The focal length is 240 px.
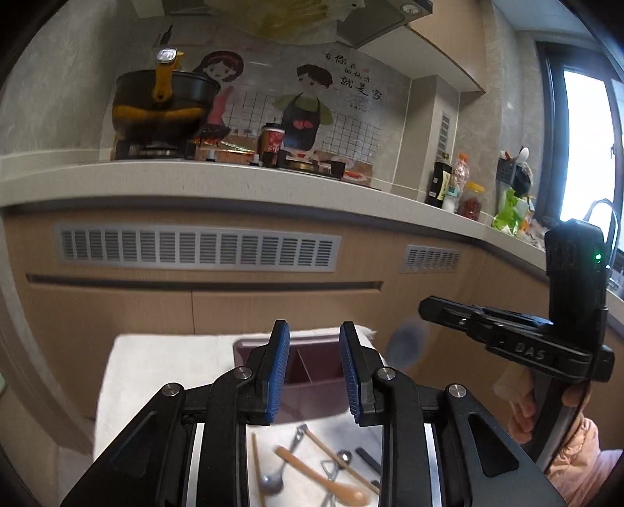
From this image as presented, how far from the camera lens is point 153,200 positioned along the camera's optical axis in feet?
1.060

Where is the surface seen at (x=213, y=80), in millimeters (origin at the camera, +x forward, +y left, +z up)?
(437, 250, 462)

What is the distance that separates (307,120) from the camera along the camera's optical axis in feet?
2.881

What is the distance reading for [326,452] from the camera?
0.876 feet

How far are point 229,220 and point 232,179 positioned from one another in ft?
0.252

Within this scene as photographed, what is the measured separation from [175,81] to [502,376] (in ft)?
4.155

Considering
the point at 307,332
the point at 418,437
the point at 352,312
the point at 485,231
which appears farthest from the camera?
the point at 485,231

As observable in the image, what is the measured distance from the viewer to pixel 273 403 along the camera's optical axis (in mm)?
71

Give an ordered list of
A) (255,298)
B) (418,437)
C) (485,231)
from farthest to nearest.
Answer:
(485,231) → (255,298) → (418,437)

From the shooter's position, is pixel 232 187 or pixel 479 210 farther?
pixel 479 210

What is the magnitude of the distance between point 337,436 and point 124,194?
49.9 centimetres

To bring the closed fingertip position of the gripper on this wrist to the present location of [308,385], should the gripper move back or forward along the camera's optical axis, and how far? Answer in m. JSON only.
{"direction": "forward", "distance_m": 0.143}

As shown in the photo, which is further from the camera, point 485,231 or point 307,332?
point 485,231

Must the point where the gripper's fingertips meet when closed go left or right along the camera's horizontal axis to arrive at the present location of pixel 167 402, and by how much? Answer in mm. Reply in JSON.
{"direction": "left", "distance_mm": 48}

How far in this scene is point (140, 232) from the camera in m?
0.331

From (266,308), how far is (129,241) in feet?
1.003

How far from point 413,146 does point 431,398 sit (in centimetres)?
121.1

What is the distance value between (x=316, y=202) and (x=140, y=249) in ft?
1.071

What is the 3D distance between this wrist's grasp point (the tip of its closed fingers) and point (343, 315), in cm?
46.8

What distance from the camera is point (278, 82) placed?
0.762 meters

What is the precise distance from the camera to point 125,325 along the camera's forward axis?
1.230ft

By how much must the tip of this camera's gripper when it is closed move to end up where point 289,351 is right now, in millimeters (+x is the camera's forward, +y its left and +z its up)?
(212, 34, -97)

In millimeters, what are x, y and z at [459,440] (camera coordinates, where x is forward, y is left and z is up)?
(43, -40, -48)

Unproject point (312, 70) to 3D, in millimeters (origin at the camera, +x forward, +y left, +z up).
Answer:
(778, 0, 825)

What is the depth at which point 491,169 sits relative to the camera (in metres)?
0.800

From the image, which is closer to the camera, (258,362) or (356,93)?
(258,362)

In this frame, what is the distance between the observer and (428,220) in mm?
535
